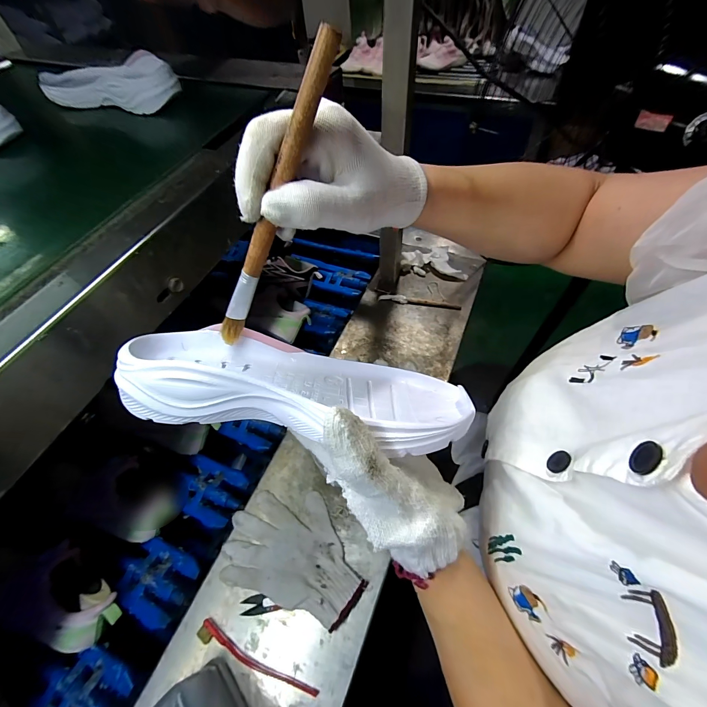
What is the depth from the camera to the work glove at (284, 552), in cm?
47.6
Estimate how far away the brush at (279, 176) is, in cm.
19.5
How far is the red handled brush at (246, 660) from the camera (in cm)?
41.5
